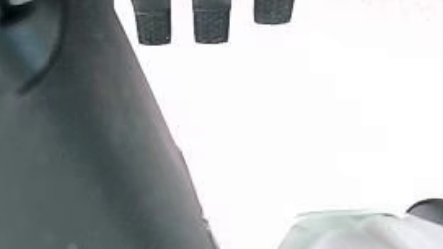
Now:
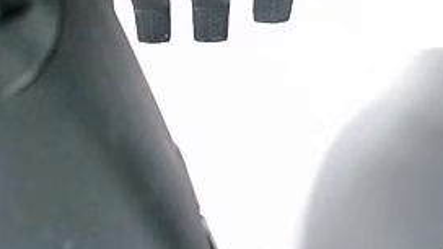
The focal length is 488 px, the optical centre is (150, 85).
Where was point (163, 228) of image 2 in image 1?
on the gripper
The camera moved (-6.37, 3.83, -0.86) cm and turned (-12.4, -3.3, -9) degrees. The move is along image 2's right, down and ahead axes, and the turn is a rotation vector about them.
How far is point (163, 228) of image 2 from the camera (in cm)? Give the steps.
In image 1: it moves with the camera, so can't triangulate
Depth by eye ≈ 6.6 cm
